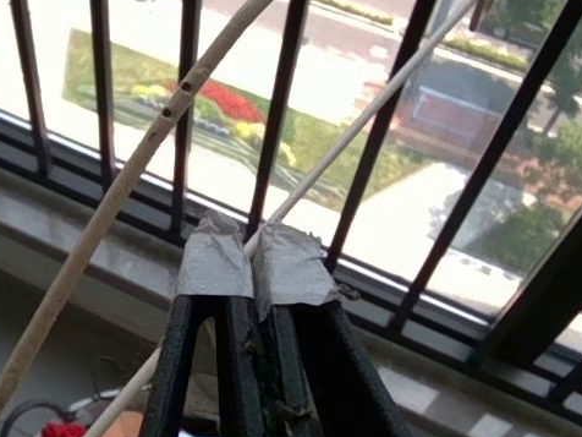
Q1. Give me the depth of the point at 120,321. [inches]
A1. Its depth is about 55.9 inches.

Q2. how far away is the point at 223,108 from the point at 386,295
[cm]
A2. Best guess: 40.2 centimeters.

